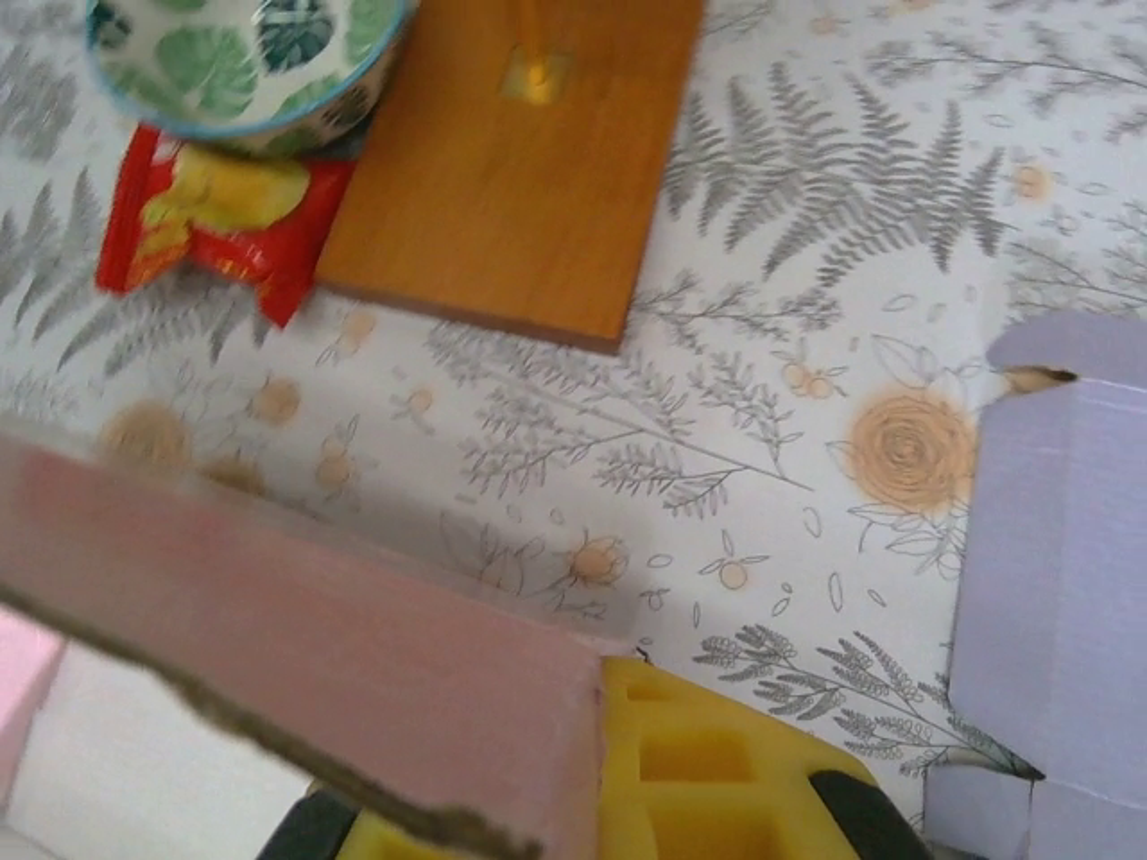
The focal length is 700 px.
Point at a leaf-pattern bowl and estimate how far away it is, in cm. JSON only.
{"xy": [264, 79], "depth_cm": 30.2}
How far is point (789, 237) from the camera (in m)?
0.275
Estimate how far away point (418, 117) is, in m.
0.281
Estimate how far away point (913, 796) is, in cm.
22.1
